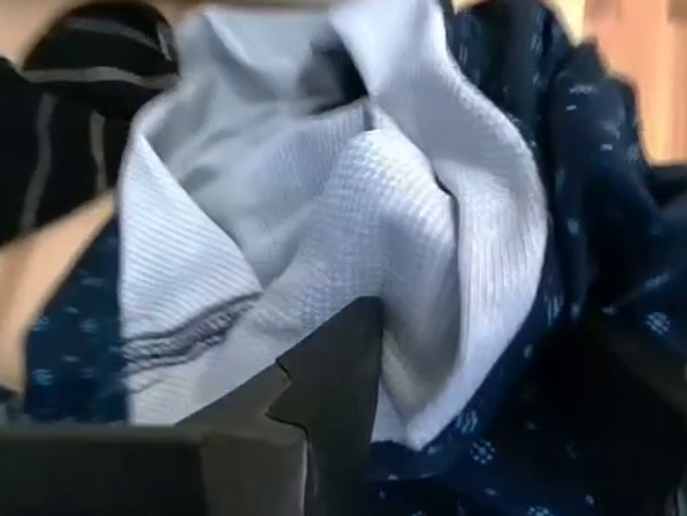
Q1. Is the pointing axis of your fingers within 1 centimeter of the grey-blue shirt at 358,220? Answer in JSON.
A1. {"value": false}

